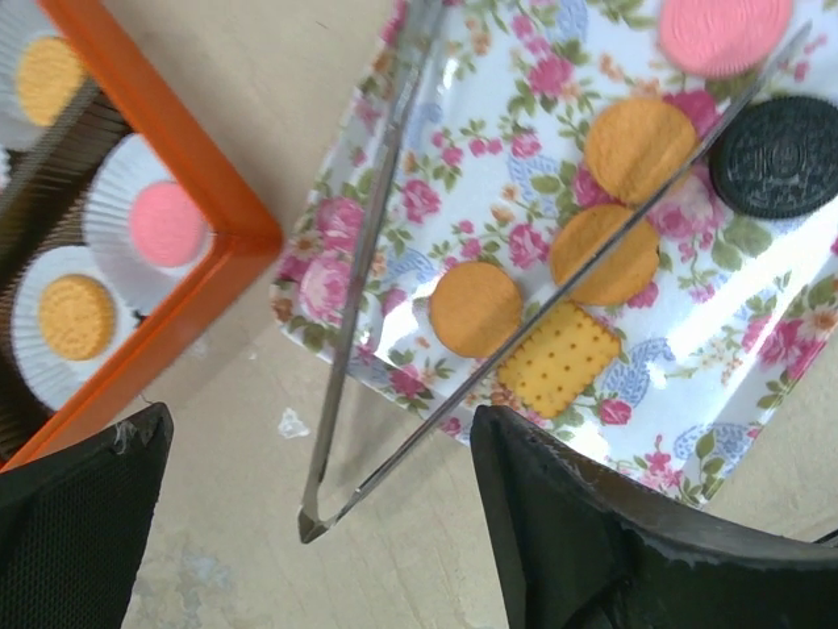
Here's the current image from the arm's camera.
Is 15 cm forward too far, in the sense that the gripper's fingertips would go past the floral rectangular tray at (718, 329)?
[a] No
[b] Yes
[b]
The orange divided box at (232, 224) doesn't move. Which way, right or left, does the floral rectangular tray at (718, 329) need to travel in the image to reach it?
[a] right
[b] left
[b]
After the gripper moves 20 cm in its pointing direction, are the fingertips short of the point level with the orange divided box at (232, 224)?
[a] No
[b] Yes
[a]
